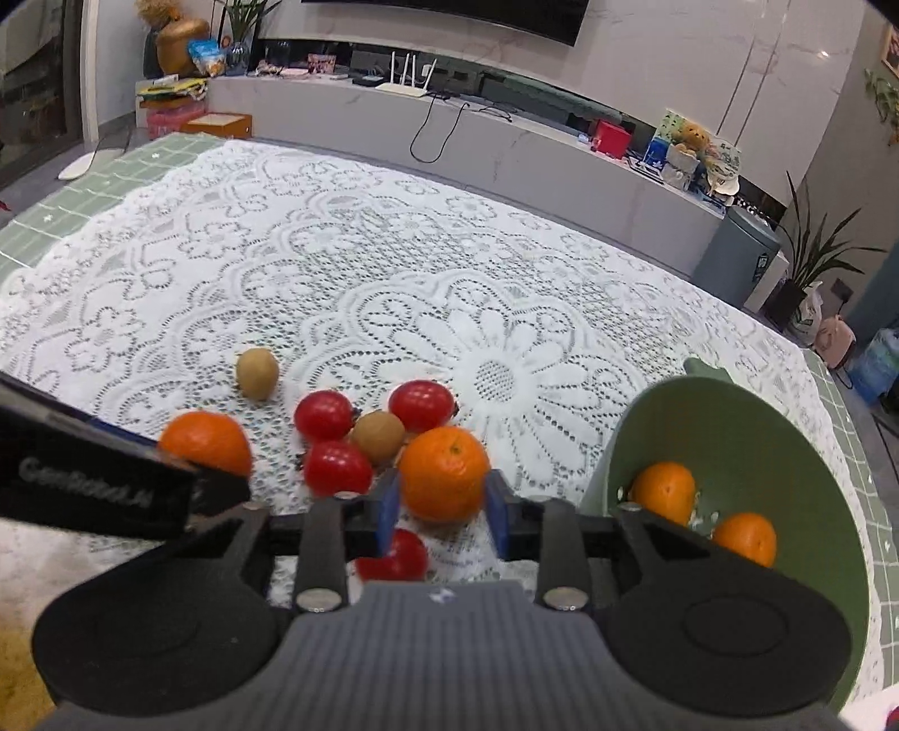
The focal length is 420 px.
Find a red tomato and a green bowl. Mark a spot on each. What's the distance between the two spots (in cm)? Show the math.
Red tomato: pixel (422, 404), depth ≈ 21.8 cm
Green bowl: pixel (747, 457), depth ≈ 20.5 cm
Difference across the image ≈ 20.0 cm
Depth difference = 21.8 - 20.5 = 1.3 cm
Total distance = sqrt(difference across the image^2 + depth difference^2) = sqrt(20.0^2 + 1.3^2) = 20.0 cm
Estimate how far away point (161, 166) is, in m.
0.413
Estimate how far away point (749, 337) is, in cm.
42.6
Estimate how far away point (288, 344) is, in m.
0.257
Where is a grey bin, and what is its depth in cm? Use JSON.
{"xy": [744, 244], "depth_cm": 115.7}
